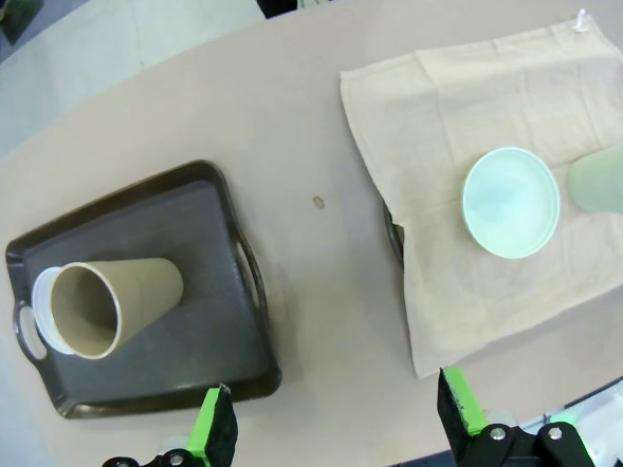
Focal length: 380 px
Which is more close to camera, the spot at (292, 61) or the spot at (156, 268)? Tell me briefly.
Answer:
The spot at (156, 268), I think.
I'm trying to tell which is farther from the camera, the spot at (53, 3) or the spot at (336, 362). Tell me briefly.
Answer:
The spot at (53, 3).
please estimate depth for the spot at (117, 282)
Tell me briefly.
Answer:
Around 27.4 cm.
